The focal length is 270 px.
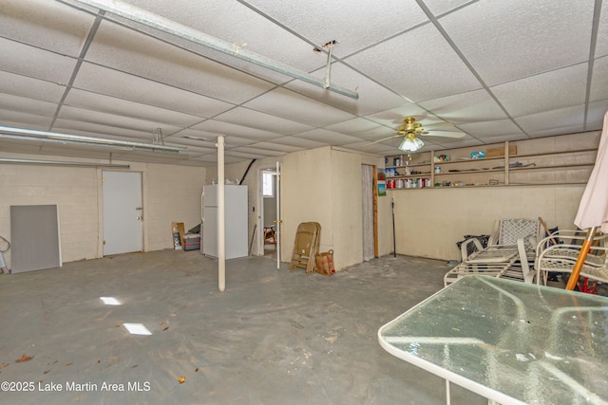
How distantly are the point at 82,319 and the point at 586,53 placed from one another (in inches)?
207

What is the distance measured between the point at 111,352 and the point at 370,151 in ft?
16.7

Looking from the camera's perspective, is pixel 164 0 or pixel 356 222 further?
pixel 356 222

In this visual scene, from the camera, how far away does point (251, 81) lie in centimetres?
220

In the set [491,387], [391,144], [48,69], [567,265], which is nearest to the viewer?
[491,387]

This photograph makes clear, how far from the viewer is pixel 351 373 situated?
210 cm

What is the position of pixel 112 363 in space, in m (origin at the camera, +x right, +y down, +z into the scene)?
(-1.63, 1.37, 2.26)

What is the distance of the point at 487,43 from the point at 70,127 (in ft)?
15.6

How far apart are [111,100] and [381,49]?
2.56 metres

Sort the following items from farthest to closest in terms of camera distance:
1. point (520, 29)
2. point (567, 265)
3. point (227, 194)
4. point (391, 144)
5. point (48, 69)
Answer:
point (227, 194) → point (391, 144) → point (567, 265) → point (48, 69) → point (520, 29)

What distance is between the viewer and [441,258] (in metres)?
5.72

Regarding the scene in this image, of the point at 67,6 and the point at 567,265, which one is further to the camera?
the point at 567,265

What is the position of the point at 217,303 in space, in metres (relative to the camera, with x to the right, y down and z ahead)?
(-1.16, 1.34, 3.53)

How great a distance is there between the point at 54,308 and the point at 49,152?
11.7ft

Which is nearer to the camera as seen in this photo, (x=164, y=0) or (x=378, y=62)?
(x=164, y=0)

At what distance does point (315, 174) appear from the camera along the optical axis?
5.14 meters

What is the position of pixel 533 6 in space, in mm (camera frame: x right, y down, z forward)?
(1191, -1021, 1380)

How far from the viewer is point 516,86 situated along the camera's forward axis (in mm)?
2400

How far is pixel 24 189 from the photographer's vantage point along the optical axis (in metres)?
5.39

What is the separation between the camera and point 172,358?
7.59 ft

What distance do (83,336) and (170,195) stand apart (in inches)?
200

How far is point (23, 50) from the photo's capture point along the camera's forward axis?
5.69 feet

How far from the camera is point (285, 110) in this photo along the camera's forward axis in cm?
293
